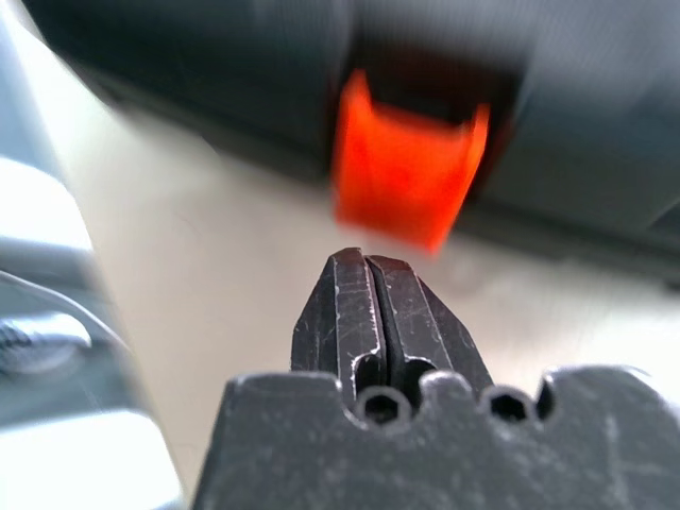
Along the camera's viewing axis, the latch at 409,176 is 83 millimetres out.
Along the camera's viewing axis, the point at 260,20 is 85 millimetres out.
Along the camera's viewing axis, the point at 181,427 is 112 millimetres out.
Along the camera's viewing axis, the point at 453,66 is 81 millimetres out.
